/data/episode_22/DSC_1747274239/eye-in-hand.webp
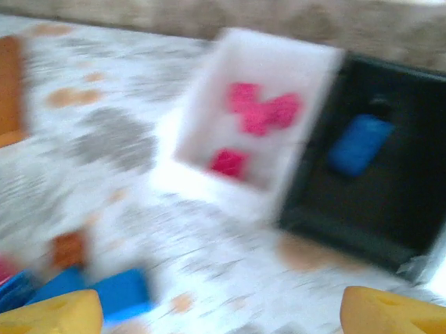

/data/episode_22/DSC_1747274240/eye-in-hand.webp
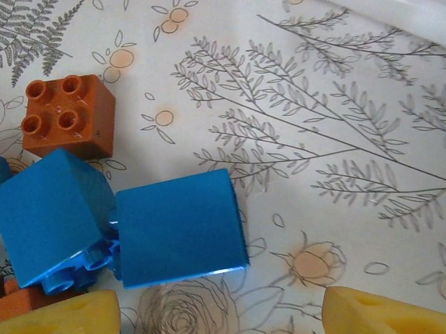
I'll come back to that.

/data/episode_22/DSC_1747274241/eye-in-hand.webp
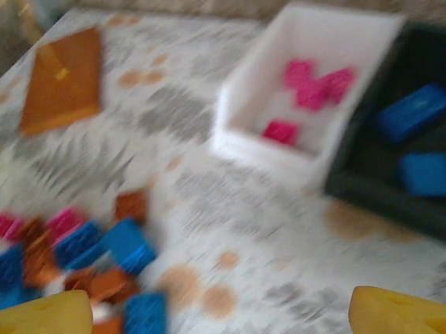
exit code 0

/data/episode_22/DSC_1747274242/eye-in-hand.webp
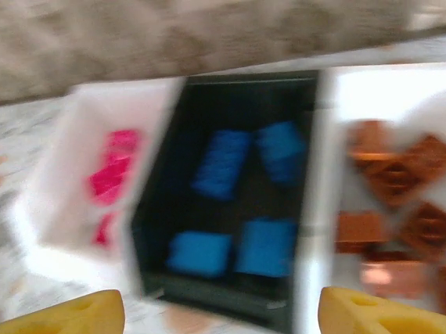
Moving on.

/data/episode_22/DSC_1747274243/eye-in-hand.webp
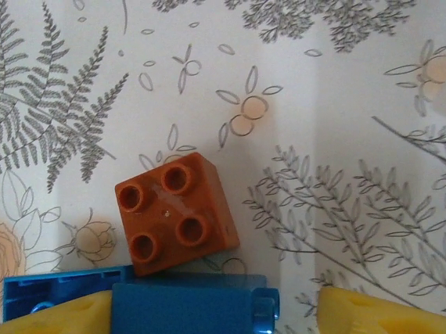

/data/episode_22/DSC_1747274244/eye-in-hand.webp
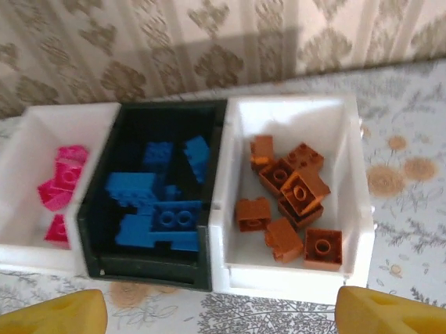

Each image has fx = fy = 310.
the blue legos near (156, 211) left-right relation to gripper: left
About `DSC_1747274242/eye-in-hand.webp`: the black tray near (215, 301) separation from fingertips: 12.4 centimetres
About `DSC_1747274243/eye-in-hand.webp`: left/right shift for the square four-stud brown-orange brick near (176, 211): left: 1.4 centimetres
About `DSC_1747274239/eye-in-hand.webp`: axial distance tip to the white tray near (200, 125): 25.3 centimetres
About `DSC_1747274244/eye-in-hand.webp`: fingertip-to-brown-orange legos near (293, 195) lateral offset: right: 7.3 centimetres
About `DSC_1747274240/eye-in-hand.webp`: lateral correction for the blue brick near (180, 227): left: 1.3 centimetres
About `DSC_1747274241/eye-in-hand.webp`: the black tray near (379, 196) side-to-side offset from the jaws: right: 13.1 centimetres
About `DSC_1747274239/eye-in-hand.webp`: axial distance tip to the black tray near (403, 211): 17.9 centimetres
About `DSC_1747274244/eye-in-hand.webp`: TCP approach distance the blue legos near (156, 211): 17.8 centimetres
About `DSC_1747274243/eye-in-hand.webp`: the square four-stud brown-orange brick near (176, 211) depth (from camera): 9.4 centimetres
